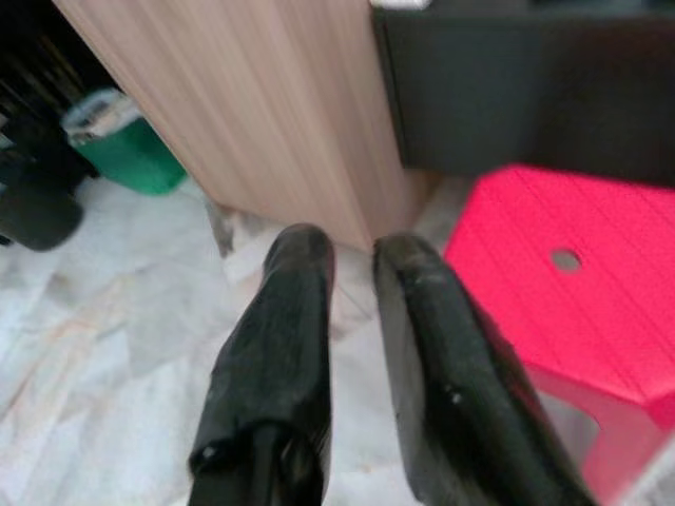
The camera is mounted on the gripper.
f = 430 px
Check which of pixel (488, 179) and pixel (358, 105) is farther from the camera. Answer: pixel (358, 105)
Nearer to camera: pixel (365, 74), or the stool at (571, 307)? Answer: stool at (571, 307)
What's the depth to pixel (635, 408) in cm? Answer: 39.0
What's the depth to pixel (198, 168) in cm? Answer: 111.2
Tell me whether pixel (629, 449) is closer to the camera than pixel (398, 132). True or false? Answer: True.
Taking depth into account, what's the distance between the stool at (571, 307) and pixel (629, 449) in cm? Answer: 17.4
How far is pixel (398, 132) away from pixel (488, 179) in cm? Answer: 31.8
